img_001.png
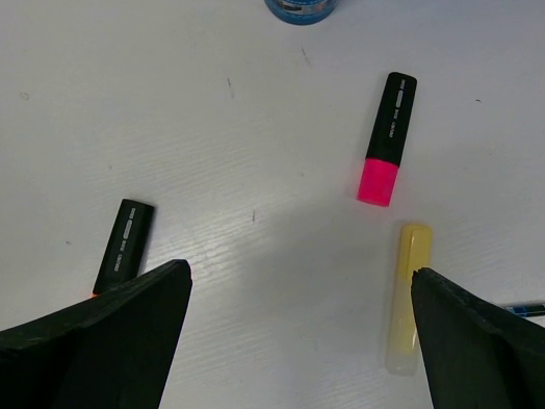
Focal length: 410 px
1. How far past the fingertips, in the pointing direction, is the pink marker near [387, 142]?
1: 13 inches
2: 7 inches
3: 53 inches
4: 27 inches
2
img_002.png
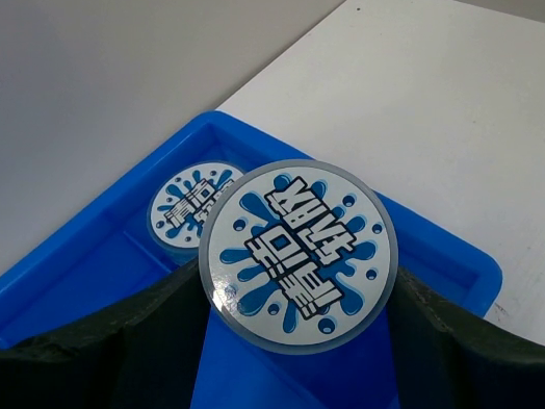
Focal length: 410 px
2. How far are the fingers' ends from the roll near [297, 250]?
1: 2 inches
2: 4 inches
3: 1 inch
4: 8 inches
3
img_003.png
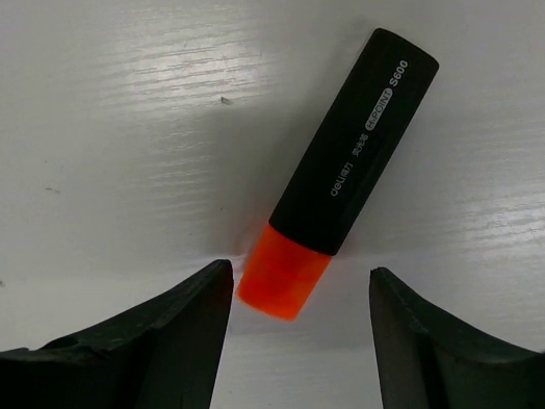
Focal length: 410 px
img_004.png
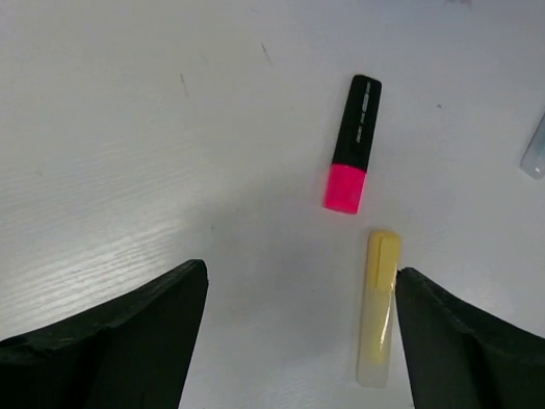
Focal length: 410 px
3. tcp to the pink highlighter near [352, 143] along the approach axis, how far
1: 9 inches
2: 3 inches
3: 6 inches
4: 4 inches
3
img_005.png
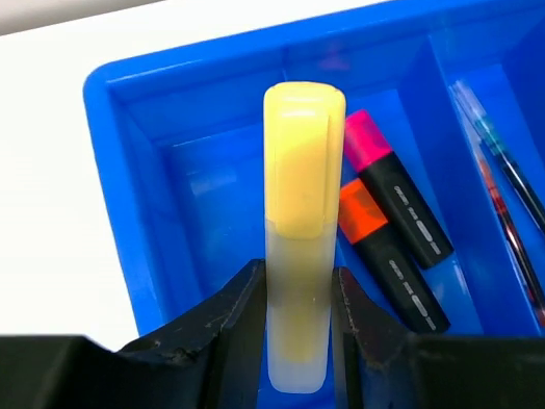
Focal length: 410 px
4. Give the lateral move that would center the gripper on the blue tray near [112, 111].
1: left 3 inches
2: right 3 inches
1
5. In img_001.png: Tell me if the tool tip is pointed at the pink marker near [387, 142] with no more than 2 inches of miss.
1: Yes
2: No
2
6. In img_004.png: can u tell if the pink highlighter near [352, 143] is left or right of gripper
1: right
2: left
1
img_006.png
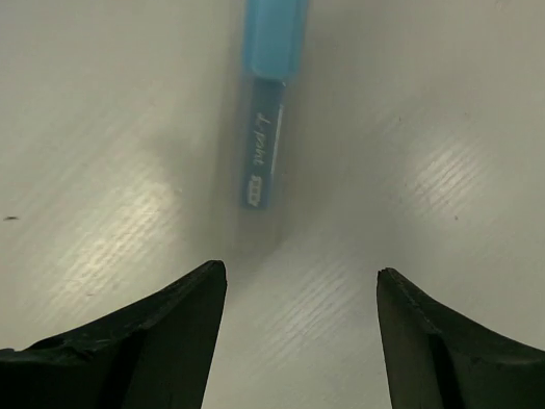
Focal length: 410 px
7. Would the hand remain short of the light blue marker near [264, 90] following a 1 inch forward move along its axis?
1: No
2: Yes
2
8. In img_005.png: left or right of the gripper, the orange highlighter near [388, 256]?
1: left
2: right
2
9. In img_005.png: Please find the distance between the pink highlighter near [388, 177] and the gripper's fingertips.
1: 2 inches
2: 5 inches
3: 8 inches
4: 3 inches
2
